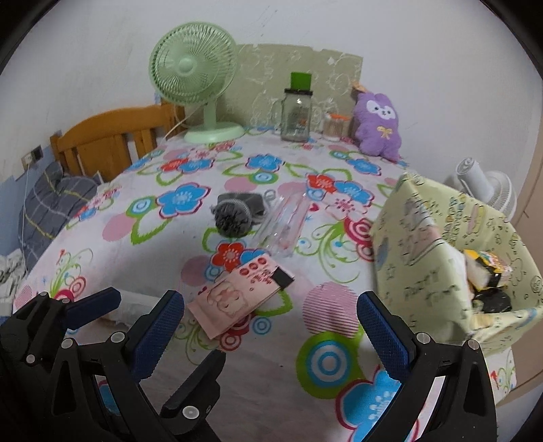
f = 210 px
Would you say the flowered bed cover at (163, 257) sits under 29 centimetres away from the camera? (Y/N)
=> Y
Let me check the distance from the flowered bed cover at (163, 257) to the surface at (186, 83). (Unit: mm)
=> 382 millimetres
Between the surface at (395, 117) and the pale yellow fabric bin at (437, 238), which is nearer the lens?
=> the pale yellow fabric bin at (437, 238)
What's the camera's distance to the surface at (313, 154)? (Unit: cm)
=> 43.8 centimetres
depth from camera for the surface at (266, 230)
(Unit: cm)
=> 22.9 centimetres
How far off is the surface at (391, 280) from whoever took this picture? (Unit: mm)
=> 152 millimetres
